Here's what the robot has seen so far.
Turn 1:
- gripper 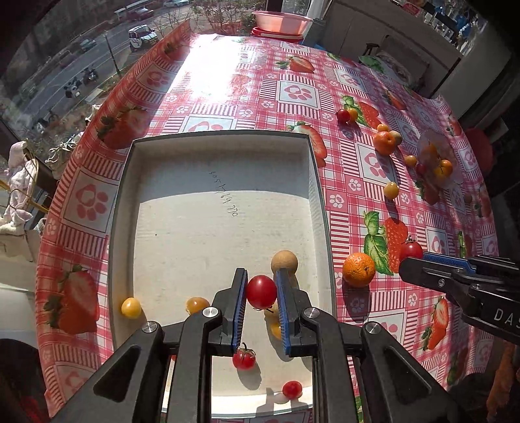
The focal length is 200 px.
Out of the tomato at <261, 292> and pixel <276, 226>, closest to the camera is the tomato at <261, 292>.
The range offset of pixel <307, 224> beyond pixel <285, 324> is 13.6 cm.
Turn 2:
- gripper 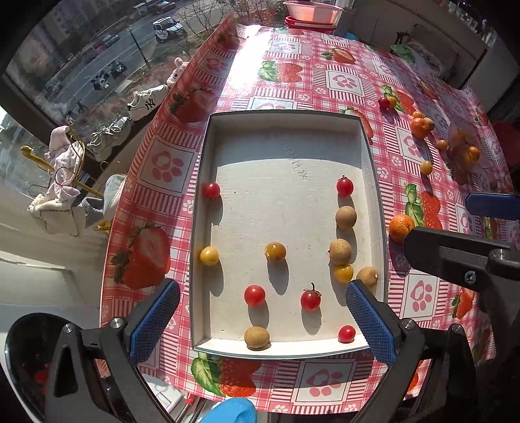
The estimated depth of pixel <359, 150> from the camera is 24.0 cm.
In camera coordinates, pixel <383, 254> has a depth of 18.8 cm.
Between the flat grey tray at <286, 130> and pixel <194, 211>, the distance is 16.5 cm.
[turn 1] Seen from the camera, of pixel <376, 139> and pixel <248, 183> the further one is pixel <376, 139>.
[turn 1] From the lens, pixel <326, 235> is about 18.0 cm away.
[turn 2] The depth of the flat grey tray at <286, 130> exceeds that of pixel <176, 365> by 6.4 cm.
